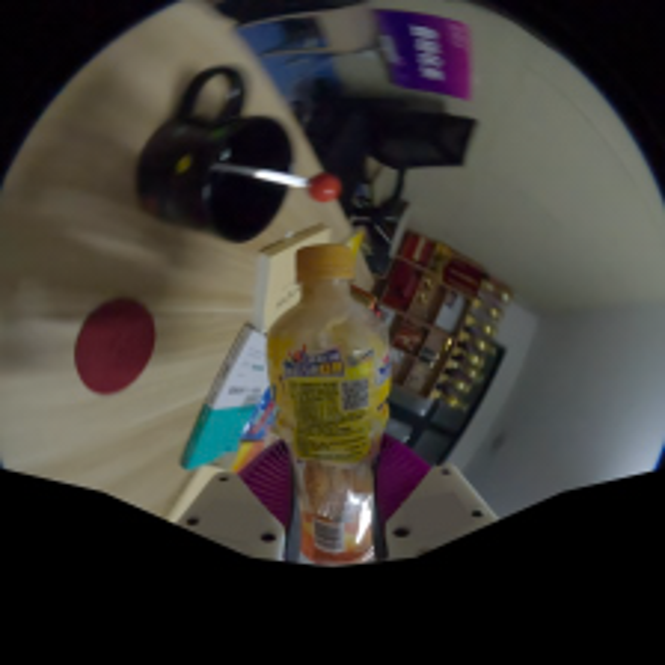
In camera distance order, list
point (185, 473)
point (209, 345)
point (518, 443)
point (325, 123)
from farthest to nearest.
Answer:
point (518, 443)
point (325, 123)
point (185, 473)
point (209, 345)

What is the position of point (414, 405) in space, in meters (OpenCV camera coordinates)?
(1.117, 1.012, 3.351)

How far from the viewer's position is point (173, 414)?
0.316 m

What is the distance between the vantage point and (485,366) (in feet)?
10.062

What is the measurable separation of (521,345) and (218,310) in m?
3.837

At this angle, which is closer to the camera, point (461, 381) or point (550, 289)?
point (550, 289)

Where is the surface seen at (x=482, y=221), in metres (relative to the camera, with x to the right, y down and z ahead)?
(1.322, -0.974, 1.863)

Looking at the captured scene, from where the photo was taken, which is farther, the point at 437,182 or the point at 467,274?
the point at 467,274

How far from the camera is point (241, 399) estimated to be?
0.479m

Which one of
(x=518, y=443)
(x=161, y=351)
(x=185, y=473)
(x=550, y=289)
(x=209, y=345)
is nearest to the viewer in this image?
(x=161, y=351)

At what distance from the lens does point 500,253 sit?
2.176 meters

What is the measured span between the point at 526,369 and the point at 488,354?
2.320 feet

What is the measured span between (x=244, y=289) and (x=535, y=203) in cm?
189.8

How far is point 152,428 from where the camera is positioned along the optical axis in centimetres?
27.6

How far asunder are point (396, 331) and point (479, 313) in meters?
1.110

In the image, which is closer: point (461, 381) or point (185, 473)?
point (185, 473)

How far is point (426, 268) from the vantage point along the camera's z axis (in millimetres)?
2915

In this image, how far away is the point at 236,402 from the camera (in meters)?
0.459

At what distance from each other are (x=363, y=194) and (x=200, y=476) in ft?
7.112

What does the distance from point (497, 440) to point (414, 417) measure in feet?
4.251

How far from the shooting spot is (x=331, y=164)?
35.74 inches

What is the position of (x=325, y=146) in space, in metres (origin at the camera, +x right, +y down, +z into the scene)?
(-0.030, -0.719, 0.825)

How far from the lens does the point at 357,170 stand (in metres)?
1.197
